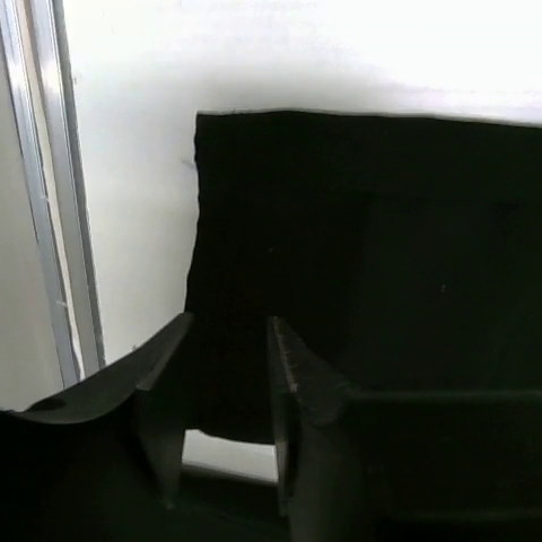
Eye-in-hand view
(1) Need depth of the black fabric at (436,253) from the camera. Use a full sentence.
Solution: Measured from the camera, the black fabric is 17.9 centimetres away.
(2) I need to line up with the black fabric. How far sideways? Use a full sentence.
Solution: The left/right gap between the gripper fingers and the black fabric measures 8.2 centimetres to the right.
